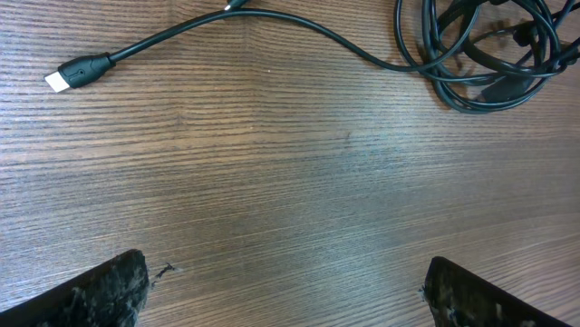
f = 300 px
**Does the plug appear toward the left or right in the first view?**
Left.

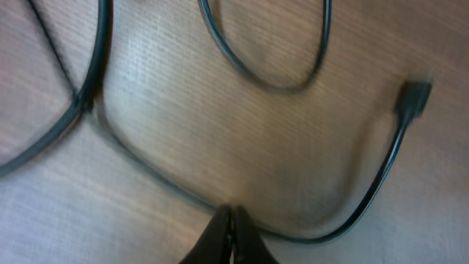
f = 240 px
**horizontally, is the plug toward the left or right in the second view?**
Right.

